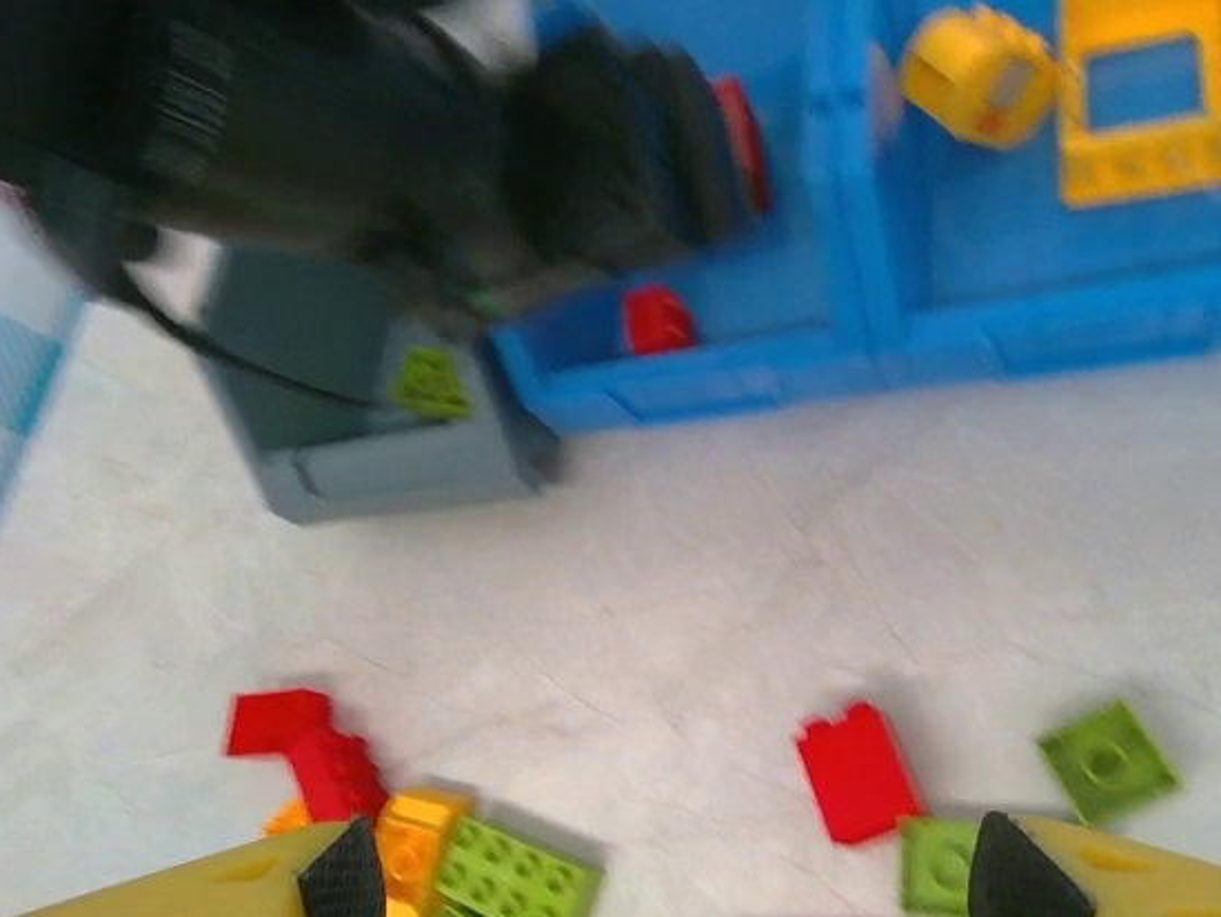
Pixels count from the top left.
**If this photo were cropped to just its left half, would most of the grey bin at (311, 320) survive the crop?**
yes

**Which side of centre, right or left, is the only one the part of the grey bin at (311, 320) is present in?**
left

